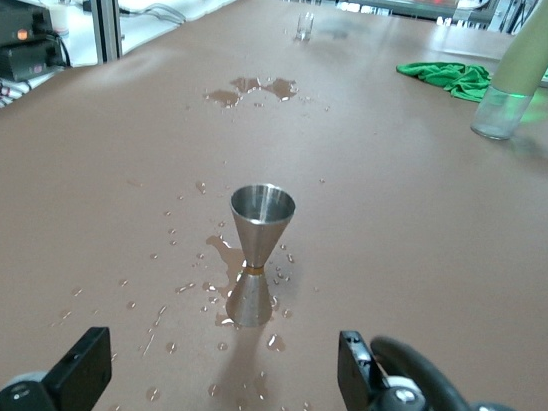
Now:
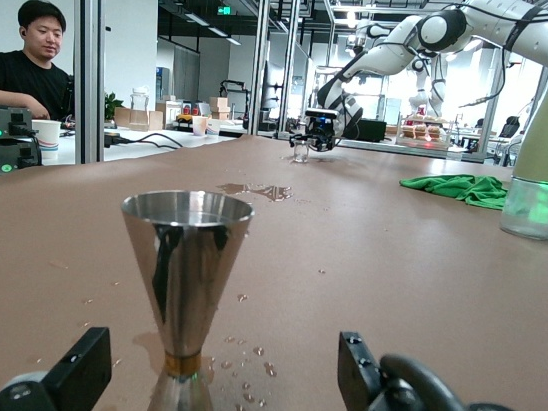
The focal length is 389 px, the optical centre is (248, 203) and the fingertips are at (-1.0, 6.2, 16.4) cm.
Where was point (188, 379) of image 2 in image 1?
[257, 276]
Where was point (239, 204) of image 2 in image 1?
[288, 201]
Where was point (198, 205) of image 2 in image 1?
[267, 202]
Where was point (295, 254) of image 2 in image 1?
[301, 164]
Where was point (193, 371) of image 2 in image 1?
[261, 273]
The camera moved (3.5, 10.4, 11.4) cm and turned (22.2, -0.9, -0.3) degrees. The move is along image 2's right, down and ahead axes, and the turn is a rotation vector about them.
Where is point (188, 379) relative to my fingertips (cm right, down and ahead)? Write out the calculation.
In image 1: (257, 276)
Lens distortion: small
With the camera's turn undone = (257, 276) rotated by (-22.2, 0.9, 0.3) degrees = (264, 454)
Disparity in x = 264 − 188 = 76 px
Pixels from centre = 264 − 248 = 16 px
Depth = (focal length × move right − pixels from centre × move ahead) ÷ disparity = (389 × 3.5 − 16 × 11.4) ÷ 76 = (1361.5 − 182.4) ÷ 76 = 1179.1 ÷ 76 = 15.5 cm
Right of the camera = (x − centre x) × depth ÷ focal length = (188 − 248) × 15.5 ÷ 389 = -2.4 cm
Down from the camera = (y − centre y) × depth ÷ focal length = (379 − 203) × 15.5 ÷ 389 = 7.0 cm
Offset = (right, down, depth) − fingertips = (-2.4, 7.0, 15.5) − (-1.0, 6.2, 16.4) = (-1.4, 0.8, -0.9) cm
Between the fingers? yes
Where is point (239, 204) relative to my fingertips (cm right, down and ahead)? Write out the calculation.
In image 1: (288, 201)
Lens distortion: small
With the camera's turn undone = (288, 201) rotated by (-22.2, 0.9, 0.3) degrees = (297, 360)
Disparity in y = 360 − 204 = 156 px
Pixels from centre = 360 − 203 = 157 px
Depth = (focal length × move down − pixels from centre × move ahead) ÷ disparity = (389 × 10.4 − 157 × 11.4) ÷ 156 = (4045.6 − 1789.8) ÷ 156 = 2255.8 ÷ 156 = 14.5 cm
Right of the camera = (x − centre x) × depth ÷ focal length = (239 − 248) × 14.5 ÷ 389 = -0.3 cm
Down from the camera = (y − centre y) × depth ÷ focal length = (204 − 203) × 14.5 ÷ 389 = 0.0 cm
Offset = (right, down, depth) − fingertips = (-0.3, 0.0, 14.5) − (-1.0, 6.2, 16.4) = (0.7, -6.2, -1.9) cm
Between the fingers? no
